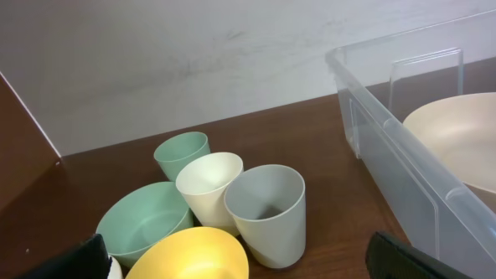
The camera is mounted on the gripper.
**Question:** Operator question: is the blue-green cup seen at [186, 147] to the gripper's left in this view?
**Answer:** Yes

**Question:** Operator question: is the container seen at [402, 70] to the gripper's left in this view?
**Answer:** No

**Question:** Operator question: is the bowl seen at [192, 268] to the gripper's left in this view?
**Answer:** Yes

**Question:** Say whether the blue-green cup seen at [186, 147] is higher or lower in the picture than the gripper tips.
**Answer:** The blue-green cup seen at [186, 147] is higher in the picture.

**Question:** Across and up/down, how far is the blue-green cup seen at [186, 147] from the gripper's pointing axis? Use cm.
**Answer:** To center the blue-green cup seen at [186, 147] on the tool axis, the gripper moves 8.2 cm to the left and 10.3 cm down.

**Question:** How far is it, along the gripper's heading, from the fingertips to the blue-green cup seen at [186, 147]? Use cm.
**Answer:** Moving straight along its axis, the tool tip reaches the level of the blue-green cup seen at [186, 147] after 30.0 cm.

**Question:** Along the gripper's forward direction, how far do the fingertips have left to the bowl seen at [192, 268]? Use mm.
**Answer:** Projected onto the approach axis, the distance from the fingertips to the bowl seen at [192, 268] comes to 135 mm.

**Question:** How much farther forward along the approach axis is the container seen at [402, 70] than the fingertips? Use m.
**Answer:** The approach depth from the fingertips to the container seen at [402, 70] is about 0.352 m.

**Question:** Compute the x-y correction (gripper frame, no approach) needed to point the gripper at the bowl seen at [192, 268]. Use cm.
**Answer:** In the tool frame, pointing the fingers straight at the bowl seen at [192, 268] calls for a shift of 5.1 cm to the left and 16.9 cm down.

